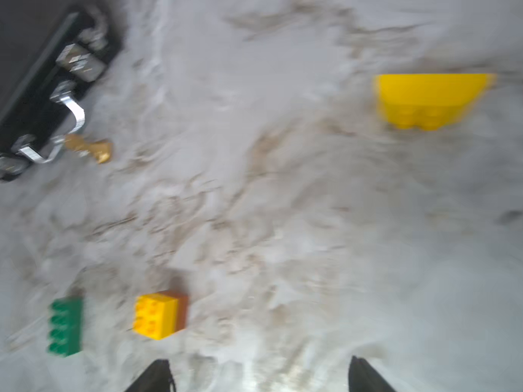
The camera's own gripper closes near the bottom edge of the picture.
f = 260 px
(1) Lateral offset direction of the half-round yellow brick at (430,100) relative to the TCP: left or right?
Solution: Right.
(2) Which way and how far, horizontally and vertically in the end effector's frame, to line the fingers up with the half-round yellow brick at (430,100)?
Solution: 10.7cm right and 8.2cm up.
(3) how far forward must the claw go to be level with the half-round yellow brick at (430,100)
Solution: Approximately 11.8cm.
